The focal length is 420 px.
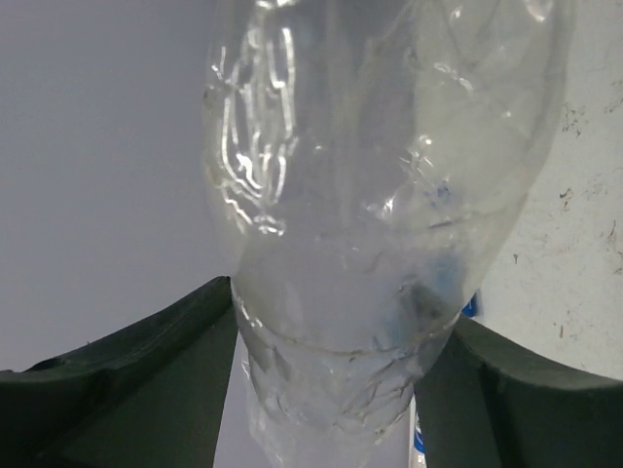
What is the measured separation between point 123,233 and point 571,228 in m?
0.591

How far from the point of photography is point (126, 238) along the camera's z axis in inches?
25.65

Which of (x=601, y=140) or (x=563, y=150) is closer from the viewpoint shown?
(x=601, y=140)

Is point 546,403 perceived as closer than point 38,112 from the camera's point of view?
Yes

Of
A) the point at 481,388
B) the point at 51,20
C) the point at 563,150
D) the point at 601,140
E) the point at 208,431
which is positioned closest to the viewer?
the point at 481,388

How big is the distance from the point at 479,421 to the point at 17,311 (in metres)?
0.739

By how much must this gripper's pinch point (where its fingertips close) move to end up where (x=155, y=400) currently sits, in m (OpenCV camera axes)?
(-0.033, 0.014, -0.066)

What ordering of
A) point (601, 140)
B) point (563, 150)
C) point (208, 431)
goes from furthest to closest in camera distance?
point (563, 150)
point (601, 140)
point (208, 431)

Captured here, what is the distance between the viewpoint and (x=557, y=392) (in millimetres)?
47

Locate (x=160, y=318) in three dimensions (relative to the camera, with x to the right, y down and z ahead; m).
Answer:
(-0.037, 0.021, 0.104)

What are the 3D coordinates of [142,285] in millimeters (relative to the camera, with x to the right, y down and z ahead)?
(-260, 79, 664)

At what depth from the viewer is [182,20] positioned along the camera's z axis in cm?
62.6

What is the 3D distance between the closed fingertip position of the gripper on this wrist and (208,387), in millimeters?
51

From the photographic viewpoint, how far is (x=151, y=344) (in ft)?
0.285

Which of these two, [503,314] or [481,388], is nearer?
[481,388]

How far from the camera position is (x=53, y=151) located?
619mm

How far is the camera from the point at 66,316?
65.2 cm

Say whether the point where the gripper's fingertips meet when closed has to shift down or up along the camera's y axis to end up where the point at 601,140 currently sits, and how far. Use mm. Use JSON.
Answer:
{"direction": "up", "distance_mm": 94}

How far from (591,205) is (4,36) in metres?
0.732

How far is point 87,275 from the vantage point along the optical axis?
0.649m

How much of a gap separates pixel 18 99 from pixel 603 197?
0.715 metres

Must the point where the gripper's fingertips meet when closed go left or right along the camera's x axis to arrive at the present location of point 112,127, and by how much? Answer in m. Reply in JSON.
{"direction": "left", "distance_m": 0.292}

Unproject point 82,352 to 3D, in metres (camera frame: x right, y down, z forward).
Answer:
(-0.043, 0.022, 0.081)

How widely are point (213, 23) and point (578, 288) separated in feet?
1.942

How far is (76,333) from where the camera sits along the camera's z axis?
65.7cm

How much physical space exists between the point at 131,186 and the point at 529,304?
1.834 ft

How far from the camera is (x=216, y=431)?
0.412ft
